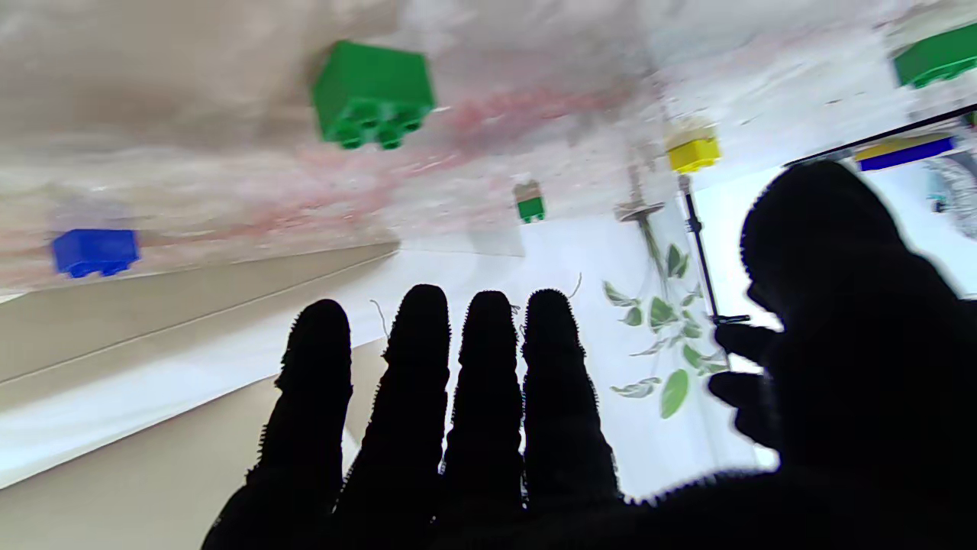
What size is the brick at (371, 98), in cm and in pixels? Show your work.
True size ≈ 4.4 cm
Opposite edges: (311, 89), (433, 109)
Size in pixels = √((433 − 311)² + (109 − 89)²) = 124 px
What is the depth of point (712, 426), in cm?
96.5
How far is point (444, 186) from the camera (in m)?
0.343
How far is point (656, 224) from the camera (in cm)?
97.7
